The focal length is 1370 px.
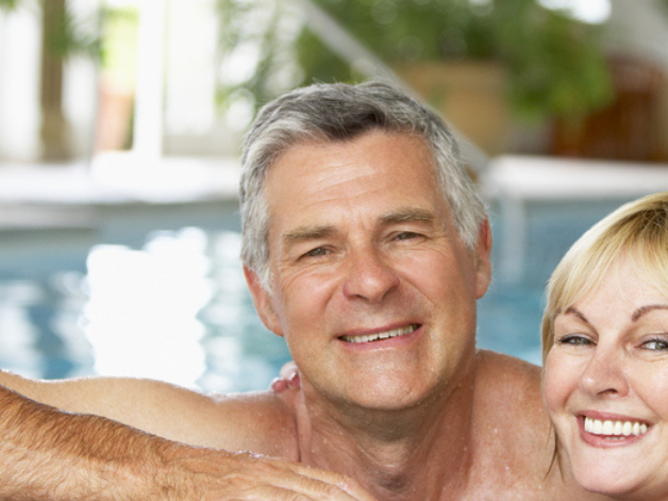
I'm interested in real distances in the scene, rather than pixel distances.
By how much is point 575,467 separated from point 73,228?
5007mm

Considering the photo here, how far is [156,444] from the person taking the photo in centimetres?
166

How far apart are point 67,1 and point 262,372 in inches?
279

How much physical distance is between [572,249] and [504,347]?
337 centimetres

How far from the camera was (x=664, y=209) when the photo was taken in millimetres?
1766

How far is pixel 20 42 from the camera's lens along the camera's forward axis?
36.2 ft

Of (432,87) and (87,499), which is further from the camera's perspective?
(432,87)

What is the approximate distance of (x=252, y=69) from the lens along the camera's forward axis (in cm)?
960

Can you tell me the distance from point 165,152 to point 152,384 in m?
10.7

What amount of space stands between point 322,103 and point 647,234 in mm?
500

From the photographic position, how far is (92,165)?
801cm

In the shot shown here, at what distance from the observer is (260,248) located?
6.45 feet

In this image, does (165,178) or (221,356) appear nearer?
(221,356)

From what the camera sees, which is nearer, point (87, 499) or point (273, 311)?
point (87, 499)

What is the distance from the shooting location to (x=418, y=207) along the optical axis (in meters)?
1.86

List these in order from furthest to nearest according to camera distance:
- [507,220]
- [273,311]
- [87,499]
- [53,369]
[507,220] → [53,369] → [273,311] → [87,499]

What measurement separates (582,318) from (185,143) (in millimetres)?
11354

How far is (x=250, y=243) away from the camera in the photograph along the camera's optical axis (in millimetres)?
1993

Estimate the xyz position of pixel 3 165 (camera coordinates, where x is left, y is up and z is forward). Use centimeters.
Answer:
(263, 68, 1101)

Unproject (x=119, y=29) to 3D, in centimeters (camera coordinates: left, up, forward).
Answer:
(174, 180, 1118)

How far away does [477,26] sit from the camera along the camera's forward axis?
9625 mm

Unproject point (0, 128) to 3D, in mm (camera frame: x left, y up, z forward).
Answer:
(2699, 992, 11199)

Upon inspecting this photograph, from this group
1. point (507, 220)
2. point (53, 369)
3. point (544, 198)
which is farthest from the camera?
point (544, 198)
